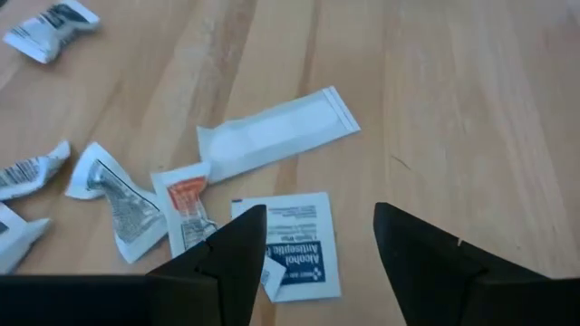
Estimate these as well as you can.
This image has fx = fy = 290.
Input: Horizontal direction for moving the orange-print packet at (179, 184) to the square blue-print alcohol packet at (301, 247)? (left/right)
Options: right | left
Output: right
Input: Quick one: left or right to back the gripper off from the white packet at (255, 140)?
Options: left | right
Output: right
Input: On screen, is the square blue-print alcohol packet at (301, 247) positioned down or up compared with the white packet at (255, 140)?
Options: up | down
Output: down
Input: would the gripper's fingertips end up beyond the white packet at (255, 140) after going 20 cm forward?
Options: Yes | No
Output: Yes
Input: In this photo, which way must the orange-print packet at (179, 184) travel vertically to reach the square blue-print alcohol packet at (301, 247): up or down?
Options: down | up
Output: down
